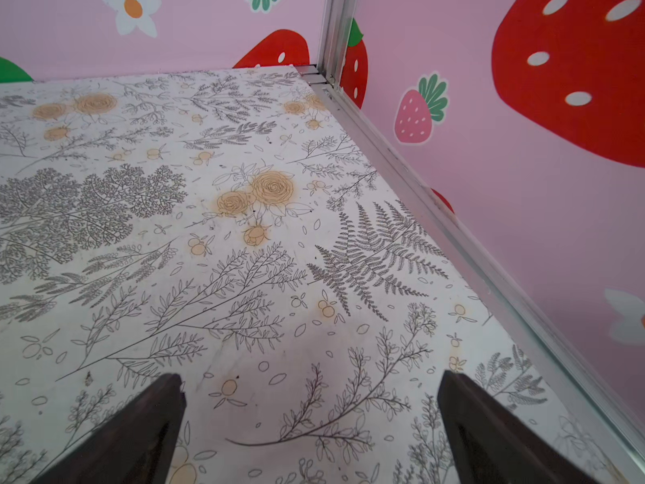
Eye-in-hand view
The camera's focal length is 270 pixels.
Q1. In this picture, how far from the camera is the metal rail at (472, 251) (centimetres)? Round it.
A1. 28 centimetres from the camera.

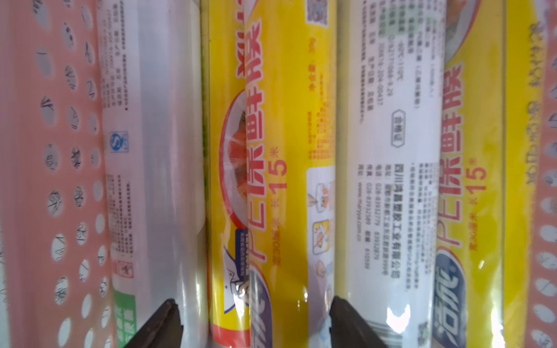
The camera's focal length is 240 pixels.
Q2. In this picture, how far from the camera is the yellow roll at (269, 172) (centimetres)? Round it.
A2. 9 centimetres from the camera.

